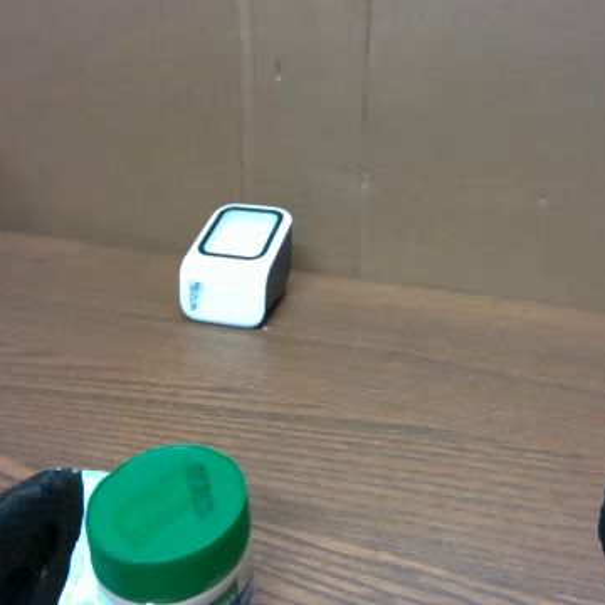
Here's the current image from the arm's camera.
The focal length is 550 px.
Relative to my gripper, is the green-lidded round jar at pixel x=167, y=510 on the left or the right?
From what I can see, left.

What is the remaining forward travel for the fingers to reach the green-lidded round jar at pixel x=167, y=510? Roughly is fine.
Around 0.10 metres to go.

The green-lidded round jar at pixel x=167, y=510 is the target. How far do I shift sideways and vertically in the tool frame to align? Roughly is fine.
Go 0.07 metres to the left and 0.10 metres down.

